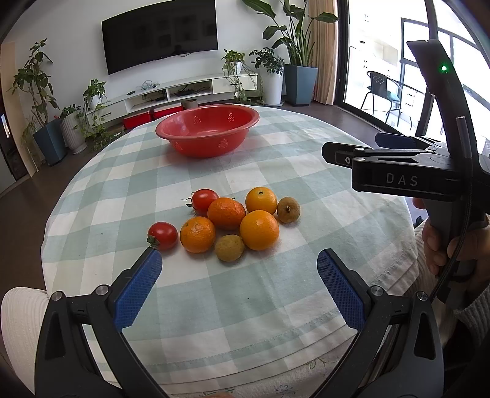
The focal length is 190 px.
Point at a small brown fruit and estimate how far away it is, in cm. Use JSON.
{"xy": [288, 208], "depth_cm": 19.8}
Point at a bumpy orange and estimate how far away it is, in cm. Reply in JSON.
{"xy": [259, 227], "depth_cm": 16.9}
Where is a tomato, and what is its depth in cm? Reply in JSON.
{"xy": [162, 234], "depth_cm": 17.4}
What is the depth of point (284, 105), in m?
2.152
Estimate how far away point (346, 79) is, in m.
1.967
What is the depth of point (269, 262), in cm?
17.2
